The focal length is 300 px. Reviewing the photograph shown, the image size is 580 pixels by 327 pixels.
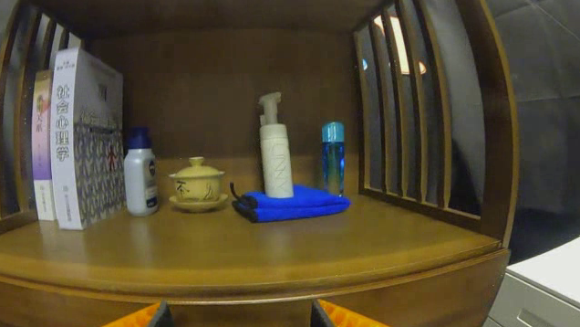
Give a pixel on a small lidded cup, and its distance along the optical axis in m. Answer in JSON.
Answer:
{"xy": [197, 186], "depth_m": 0.412}

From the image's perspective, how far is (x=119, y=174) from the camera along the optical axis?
17.85 inches

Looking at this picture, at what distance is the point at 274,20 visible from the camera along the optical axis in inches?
21.04

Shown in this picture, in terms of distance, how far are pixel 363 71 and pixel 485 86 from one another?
35.6 cm

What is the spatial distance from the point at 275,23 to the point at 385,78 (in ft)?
0.830

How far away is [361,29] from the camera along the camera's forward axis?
1.829 ft

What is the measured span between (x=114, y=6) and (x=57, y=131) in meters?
0.276

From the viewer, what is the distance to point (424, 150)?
0.386 m

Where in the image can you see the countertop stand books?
(86, 142)

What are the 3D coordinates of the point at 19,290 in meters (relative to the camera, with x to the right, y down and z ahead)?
(-0.182, 0.100, 0.123)

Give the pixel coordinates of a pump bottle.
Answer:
(275,149)

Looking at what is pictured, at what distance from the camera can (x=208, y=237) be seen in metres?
0.283

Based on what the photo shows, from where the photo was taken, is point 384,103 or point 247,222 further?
point 384,103

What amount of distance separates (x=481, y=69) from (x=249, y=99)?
1.394 ft

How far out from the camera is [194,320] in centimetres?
14.6

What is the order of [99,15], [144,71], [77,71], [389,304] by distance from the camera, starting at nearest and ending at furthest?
[389,304] → [77,71] → [99,15] → [144,71]

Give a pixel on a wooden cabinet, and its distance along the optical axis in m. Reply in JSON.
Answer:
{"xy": [233, 112], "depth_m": 0.556}

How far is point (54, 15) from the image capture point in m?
0.336

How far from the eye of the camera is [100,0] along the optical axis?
1.134 feet

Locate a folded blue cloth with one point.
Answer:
(291, 204)

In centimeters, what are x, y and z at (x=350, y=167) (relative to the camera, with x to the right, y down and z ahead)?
(12.5, 0.9, 60.5)

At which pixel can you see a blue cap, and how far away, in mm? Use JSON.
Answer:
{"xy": [139, 138], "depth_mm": 421}

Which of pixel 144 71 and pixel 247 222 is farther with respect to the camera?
pixel 144 71
